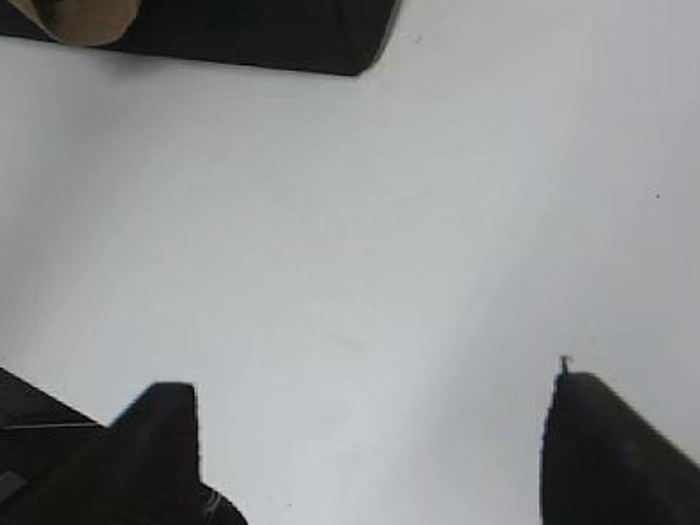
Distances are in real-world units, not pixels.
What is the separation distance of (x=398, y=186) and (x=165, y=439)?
33.1cm

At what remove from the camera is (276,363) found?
1.379ft

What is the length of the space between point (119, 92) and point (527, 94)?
0.687ft

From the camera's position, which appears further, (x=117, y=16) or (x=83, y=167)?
(x=83, y=167)

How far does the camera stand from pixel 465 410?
0.402m

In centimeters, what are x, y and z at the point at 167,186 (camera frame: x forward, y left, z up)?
(44.4, 9.3, 3.9)

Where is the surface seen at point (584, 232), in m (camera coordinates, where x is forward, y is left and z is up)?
(0.407, -0.111, 0.014)

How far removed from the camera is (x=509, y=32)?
42.9 centimetres

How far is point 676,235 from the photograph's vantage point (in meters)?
0.400

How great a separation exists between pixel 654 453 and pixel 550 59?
35.6 cm

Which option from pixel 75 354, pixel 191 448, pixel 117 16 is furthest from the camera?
pixel 75 354

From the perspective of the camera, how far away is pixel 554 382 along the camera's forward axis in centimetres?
39.8

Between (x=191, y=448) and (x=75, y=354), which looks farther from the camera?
(x=75, y=354)

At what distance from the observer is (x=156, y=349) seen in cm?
43.1

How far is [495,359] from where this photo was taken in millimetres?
404

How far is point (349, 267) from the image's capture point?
422 mm

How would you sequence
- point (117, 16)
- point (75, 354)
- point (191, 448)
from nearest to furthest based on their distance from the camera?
1. point (191, 448)
2. point (117, 16)
3. point (75, 354)

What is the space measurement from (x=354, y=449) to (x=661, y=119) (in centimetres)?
21.4

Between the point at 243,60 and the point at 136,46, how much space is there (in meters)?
0.055

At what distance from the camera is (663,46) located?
416 millimetres

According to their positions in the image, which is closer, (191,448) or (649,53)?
(191,448)

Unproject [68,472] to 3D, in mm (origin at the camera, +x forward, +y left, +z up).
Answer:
(93, 30, -22)

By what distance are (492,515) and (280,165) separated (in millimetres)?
197
